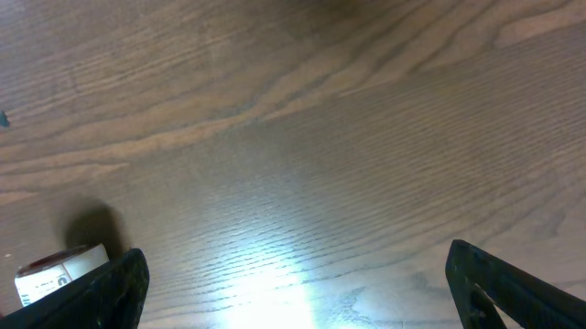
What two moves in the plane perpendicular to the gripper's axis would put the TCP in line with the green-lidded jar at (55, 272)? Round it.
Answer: Left: 19cm and down: 11cm
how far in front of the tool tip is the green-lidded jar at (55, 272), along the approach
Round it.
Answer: 11cm
